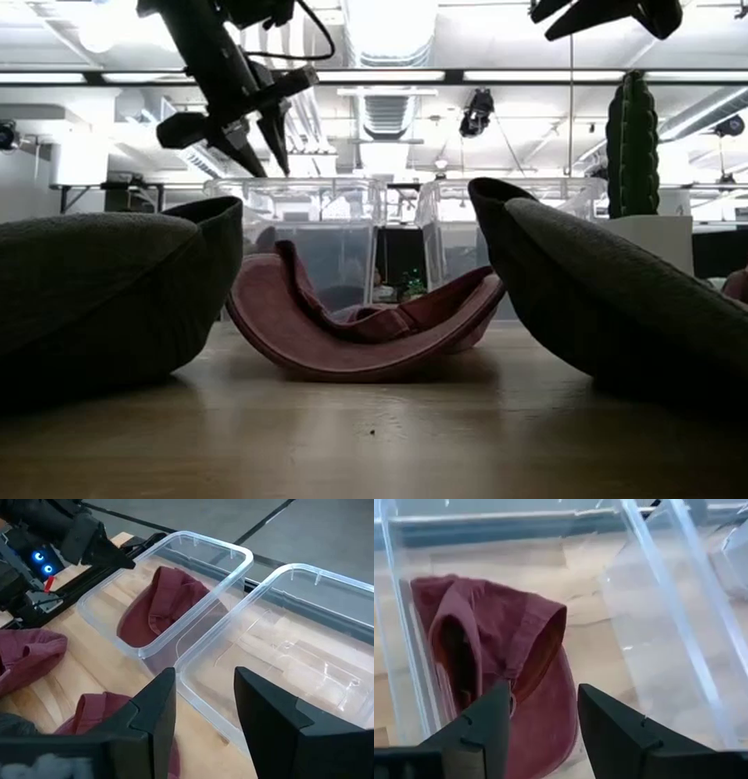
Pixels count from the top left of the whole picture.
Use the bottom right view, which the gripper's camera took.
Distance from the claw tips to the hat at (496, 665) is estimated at 11 cm.
